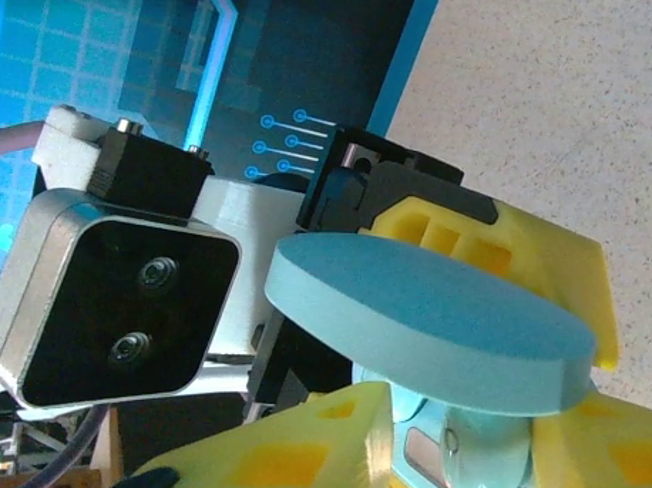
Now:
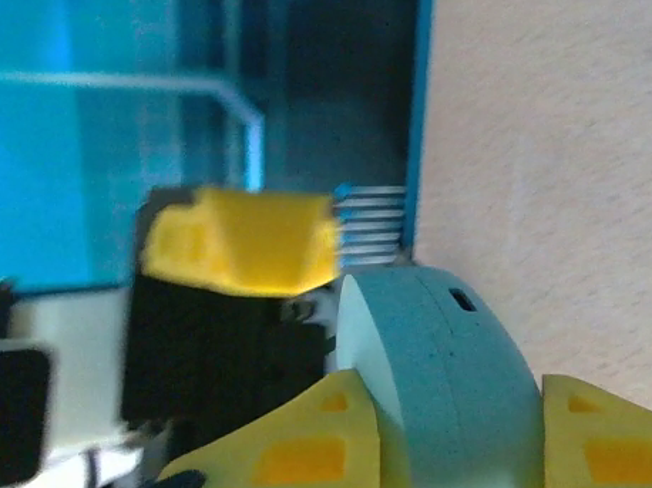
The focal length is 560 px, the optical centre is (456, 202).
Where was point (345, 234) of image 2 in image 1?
[289, 161]
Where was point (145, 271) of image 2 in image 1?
moved
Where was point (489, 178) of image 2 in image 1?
[484, 146]
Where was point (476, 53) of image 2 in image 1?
[500, 18]
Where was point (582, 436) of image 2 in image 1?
on the gripper
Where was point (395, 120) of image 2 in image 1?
[373, 58]
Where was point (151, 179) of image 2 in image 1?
[89, 41]
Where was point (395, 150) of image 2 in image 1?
[364, 89]
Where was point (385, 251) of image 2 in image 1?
hidden
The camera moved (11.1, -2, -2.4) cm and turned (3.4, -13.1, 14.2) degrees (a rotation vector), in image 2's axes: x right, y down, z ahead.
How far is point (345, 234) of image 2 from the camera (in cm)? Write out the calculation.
Match in image 1: (289, 161)
Lens distortion: small
Corrected for the turn = (289, 161) rotated by (-3.4, 13.1, -14.2) degrees = (420, 220)
Shift in x = 420 - 345 = 75 px
Pixels from centre = 420 - 456 = -36 px
Depth = (focal length * move right - pixels from centre * move ahead) / shift = (560 * 11.1 - (-36) * (-2.4)) / 75 = (6216 - 86.4) / 75 = 6129.6 / 75 = 81.7 cm
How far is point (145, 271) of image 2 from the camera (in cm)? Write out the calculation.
Match in image 1: it moved, so can't triangulate
Estimated depth ≈ 17.5 cm
